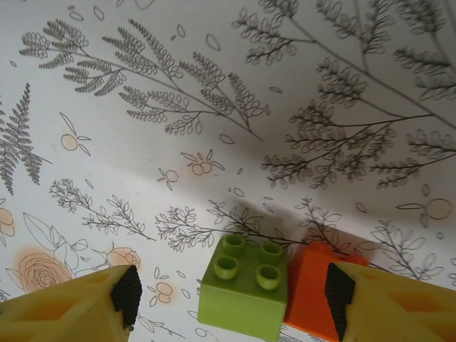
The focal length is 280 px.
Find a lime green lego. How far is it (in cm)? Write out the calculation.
Position in the image: (244, 290)
Edges: (205, 275), (286, 295)
Size in pixels = sqrt((286 - 205)**2 + (295 - 275)**2) = 83 px
Real size ~ 3.0 cm
Depth = focal length * real size / size in pixels = 280 * 3.0 / 83 = 10.1 cm
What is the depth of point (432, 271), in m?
0.114
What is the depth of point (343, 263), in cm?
8.6
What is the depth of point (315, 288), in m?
0.101
